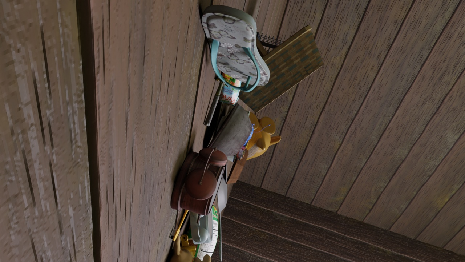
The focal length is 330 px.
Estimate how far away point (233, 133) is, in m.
0.915
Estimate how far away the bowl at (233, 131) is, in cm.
81.3
